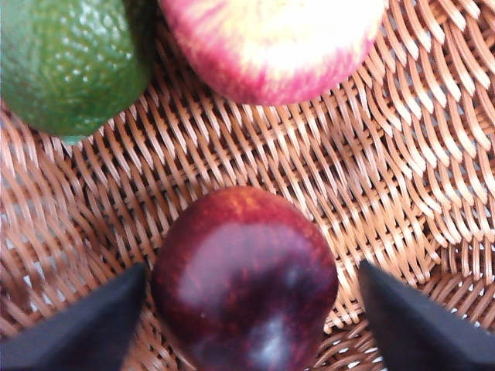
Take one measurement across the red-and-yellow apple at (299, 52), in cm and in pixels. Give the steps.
Actual size ≈ 5.3 cm
Endpoints: (182, 52), (367, 52)
Apparent size = 367 - 182 = 185 px
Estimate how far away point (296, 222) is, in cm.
10.5
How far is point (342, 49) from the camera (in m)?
0.09
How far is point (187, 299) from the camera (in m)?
0.10
